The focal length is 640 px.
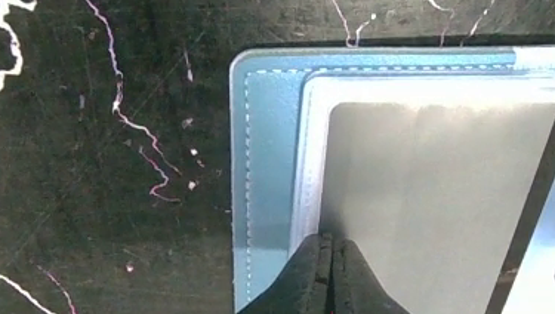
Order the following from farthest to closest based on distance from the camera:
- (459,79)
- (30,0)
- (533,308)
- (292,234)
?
(533,308) > (292,234) > (459,79) > (30,0)

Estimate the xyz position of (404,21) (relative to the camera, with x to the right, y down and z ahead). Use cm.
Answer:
(2.5, -2.7, 12.5)

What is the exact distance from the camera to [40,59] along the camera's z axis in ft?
0.392

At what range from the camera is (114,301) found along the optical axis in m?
0.162

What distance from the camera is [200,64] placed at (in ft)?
0.410

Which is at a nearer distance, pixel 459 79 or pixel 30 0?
pixel 30 0

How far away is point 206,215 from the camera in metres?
0.149

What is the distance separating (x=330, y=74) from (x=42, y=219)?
0.070 meters

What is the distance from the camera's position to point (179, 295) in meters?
0.165

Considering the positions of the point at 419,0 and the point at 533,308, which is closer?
the point at 419,0

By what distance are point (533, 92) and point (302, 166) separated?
53 millimetres

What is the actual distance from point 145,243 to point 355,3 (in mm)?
73

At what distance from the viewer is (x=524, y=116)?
13.8cm

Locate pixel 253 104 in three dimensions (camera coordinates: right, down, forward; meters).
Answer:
(-0.004, -0.011, 0.132)

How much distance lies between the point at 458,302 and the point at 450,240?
0.025 m

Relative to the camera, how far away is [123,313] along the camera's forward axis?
0.166m

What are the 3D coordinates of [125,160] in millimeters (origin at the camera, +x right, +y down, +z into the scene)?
(-31, 1, 136)

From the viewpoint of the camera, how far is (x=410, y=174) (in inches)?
5.66

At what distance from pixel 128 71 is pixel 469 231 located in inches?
3.52

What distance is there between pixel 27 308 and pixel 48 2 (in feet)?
0.266

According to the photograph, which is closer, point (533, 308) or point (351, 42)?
point (351, 42)

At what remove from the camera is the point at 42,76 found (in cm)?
12.1

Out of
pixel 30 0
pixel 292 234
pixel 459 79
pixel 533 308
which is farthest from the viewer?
pixel 533 308
